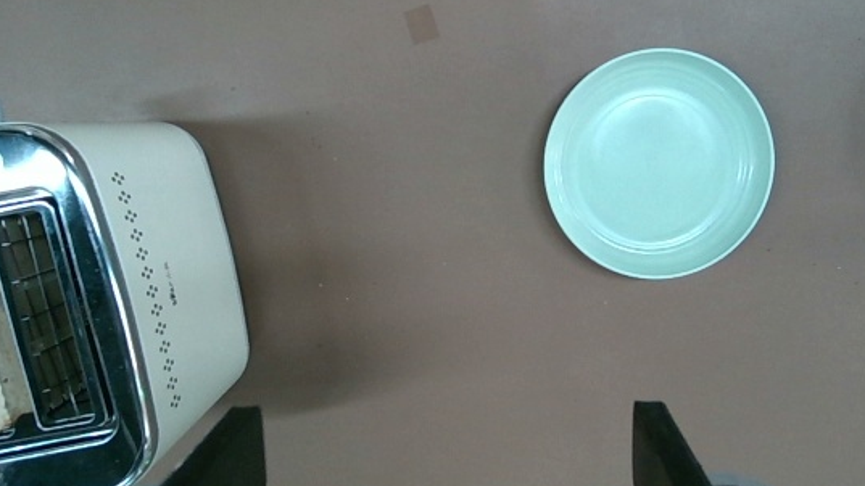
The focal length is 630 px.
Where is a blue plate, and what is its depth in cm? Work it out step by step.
Pixel: (659, 142)
Edge pixels: (545, 163), (773, 163)
Size in the image = 773 − 545 = 228 px
Real size ≈ 19.8 cm
Distance = focal length × real size / size in the image = 630 × 19.8 / 228 = 54.7 cm
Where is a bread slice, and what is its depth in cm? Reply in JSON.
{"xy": [0, 396], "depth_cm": 38.5}
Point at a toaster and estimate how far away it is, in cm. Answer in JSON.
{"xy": [108, 327], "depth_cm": 38.6}
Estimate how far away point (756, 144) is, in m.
0.539
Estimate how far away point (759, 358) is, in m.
0.574
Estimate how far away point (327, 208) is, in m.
0.562
